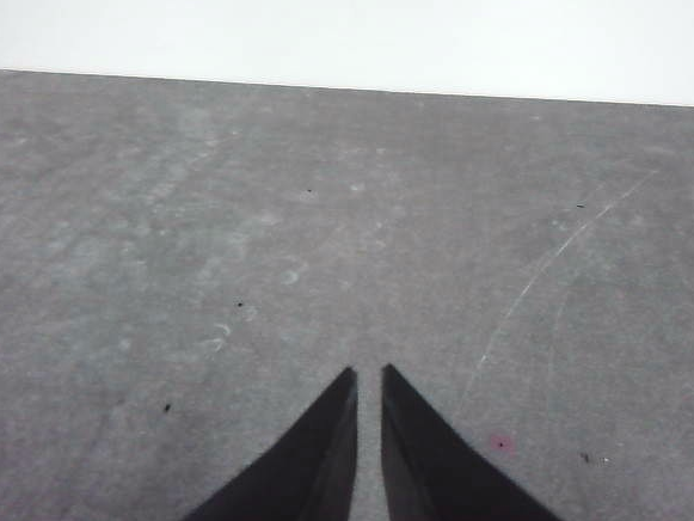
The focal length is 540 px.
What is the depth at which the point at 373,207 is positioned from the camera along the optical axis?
43.9cm

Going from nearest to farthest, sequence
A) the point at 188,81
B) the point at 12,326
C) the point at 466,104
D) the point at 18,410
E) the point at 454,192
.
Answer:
the point at 18,410 < the point at 12,326 < the point at 454,192 < the point at 466,104 < the point at 188,81

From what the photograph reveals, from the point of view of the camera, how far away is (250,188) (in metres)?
0.464

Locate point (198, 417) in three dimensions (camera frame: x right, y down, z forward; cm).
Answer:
(-7.0, 7.5, 26.0)

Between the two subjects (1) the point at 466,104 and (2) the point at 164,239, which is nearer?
(2) the point at 164,239

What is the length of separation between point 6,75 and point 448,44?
1.869 ft

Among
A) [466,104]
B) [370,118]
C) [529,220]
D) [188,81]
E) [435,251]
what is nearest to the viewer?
[435,251]

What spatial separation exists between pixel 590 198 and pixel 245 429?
1.158 ft

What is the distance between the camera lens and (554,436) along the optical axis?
254mm

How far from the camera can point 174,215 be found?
1.384ft

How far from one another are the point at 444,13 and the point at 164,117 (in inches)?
13.57

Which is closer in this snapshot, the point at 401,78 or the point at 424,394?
the point at 424,394

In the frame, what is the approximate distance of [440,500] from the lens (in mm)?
72

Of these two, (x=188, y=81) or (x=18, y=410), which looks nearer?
(x=18, y=410)

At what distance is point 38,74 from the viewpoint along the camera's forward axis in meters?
0.724

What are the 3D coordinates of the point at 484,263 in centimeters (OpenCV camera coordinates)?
(9.6, 0.2, 37.4)

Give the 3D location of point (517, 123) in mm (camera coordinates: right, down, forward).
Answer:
(196, -157, 610)

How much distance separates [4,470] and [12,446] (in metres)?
0.012

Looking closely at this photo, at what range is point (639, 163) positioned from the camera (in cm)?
52.2

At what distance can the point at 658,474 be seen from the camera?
23.7cm

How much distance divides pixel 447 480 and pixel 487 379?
21.8cm

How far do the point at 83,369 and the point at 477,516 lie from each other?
10.47 inches

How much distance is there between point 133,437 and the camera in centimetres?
25.1
